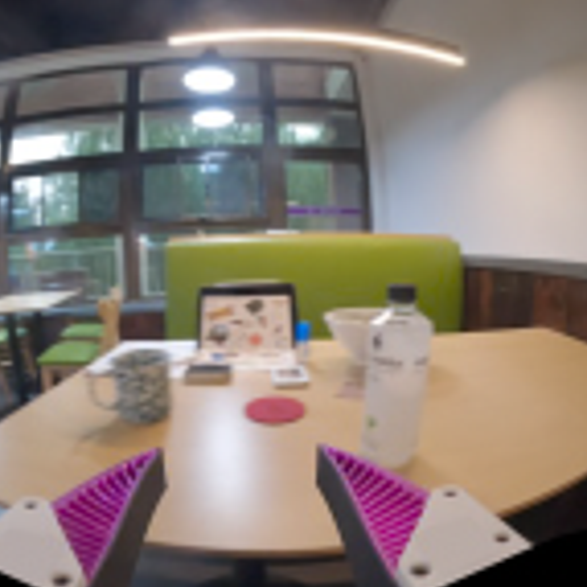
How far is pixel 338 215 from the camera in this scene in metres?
3.19

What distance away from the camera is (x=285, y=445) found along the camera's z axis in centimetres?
40.9

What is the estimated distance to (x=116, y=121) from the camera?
2700 millimetres

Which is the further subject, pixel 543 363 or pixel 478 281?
pixel 478 281

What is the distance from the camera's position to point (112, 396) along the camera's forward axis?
0.52 meters

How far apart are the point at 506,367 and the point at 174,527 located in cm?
69.2

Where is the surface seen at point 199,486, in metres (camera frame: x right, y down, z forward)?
(-0.090, 0.194, 0.314)

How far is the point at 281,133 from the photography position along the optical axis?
3.01m

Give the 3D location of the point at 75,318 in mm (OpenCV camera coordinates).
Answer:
(-1884, 198, 2716)

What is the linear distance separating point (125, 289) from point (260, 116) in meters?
1.99

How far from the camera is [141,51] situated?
2.52m

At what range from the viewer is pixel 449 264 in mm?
1648

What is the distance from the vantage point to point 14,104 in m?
2.32

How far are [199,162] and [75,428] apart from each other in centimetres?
293.6

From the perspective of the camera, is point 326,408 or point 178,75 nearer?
point 326,408

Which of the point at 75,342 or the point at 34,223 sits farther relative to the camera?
the point at 34,223

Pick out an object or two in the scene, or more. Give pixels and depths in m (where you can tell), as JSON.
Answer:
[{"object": "pale wooden table", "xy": [231, 453], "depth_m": 0.385}, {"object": "clear water bottle", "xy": [400, 371]}, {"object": "pale cup-like vessel", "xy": [133, 383], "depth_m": 0.436}, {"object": "green bench", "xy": [314, 281], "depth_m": 1.574}]

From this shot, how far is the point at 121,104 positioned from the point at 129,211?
3.428 feet
